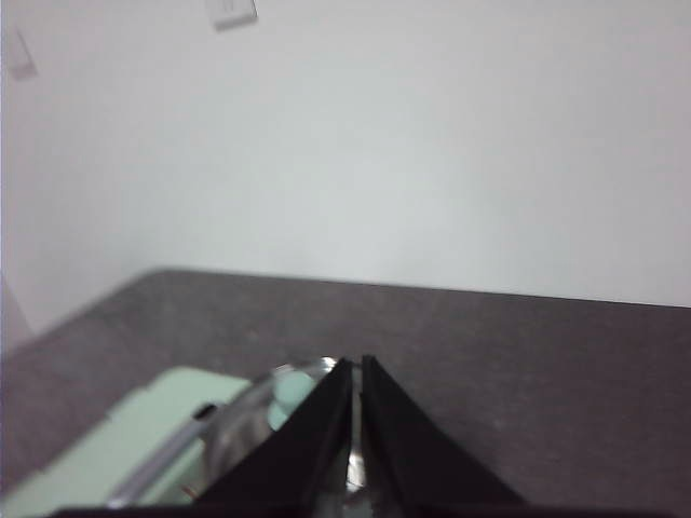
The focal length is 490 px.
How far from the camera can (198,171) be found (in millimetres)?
941

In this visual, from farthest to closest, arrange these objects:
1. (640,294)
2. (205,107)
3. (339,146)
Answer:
(205,107) > (339,146) > (640,294)

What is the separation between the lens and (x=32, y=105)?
1.034 meters

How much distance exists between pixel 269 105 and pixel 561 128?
0.455 meters

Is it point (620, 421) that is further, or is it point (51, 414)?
point (51, 414)

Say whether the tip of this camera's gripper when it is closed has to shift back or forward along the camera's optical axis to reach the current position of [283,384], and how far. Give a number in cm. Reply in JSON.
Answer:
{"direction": "forward", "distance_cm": 24.6}

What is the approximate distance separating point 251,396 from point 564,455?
31.8cm

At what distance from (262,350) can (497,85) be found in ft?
1.667

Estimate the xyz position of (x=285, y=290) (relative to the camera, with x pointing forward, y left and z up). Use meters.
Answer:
(0.918, 0.130, -0.063)

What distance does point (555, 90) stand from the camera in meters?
0.624

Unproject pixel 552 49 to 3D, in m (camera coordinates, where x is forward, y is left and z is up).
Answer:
(0.604, -0.244, 0.258)

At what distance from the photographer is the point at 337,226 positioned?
872 millimetres

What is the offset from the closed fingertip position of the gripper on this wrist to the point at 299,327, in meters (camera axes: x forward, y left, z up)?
(0.670, 0.090, -0.085)

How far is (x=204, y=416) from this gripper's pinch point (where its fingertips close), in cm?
36.3

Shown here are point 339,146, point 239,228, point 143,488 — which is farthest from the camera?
point 239,228

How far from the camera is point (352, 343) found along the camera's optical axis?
0.729m

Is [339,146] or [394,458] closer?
[394,458]

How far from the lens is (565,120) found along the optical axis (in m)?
0.636

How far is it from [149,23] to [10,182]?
66.3 centimetres

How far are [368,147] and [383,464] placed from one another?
0.720 meters

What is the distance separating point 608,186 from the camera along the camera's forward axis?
652 mm

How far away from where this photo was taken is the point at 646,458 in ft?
1.557

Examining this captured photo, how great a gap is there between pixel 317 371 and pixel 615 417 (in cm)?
33.2

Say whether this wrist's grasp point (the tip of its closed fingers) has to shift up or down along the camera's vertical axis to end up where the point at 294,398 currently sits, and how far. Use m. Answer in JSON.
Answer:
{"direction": "down", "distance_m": 0.074}

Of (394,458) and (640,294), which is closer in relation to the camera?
(394,458)

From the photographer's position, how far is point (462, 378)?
620mm

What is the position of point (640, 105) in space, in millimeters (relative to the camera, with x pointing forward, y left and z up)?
(592, -347, 184)
